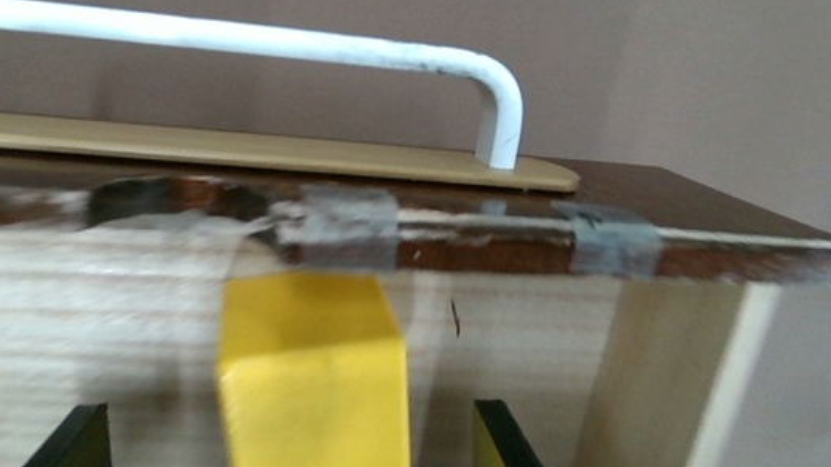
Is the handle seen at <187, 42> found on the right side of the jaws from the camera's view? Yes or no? no
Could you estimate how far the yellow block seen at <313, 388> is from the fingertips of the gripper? 14 millimetres
